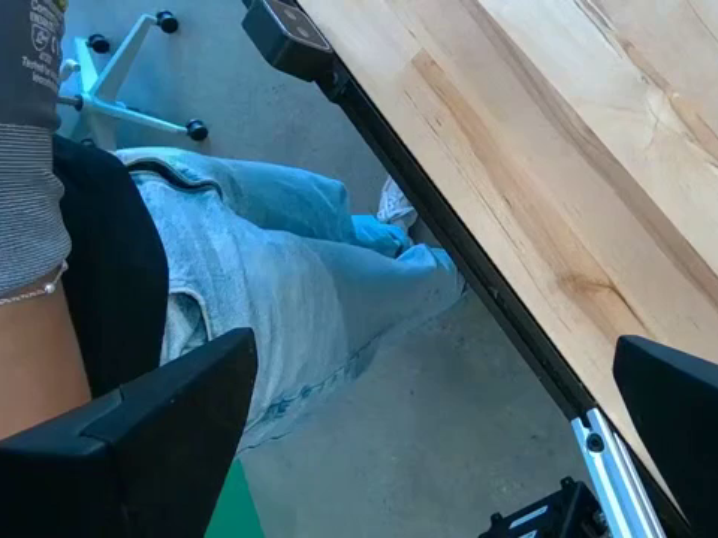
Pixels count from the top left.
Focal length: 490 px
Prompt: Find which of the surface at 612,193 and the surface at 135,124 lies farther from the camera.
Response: surface at 135,124

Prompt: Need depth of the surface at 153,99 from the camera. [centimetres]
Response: 182

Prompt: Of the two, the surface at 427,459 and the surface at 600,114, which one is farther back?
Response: surface at 427,459

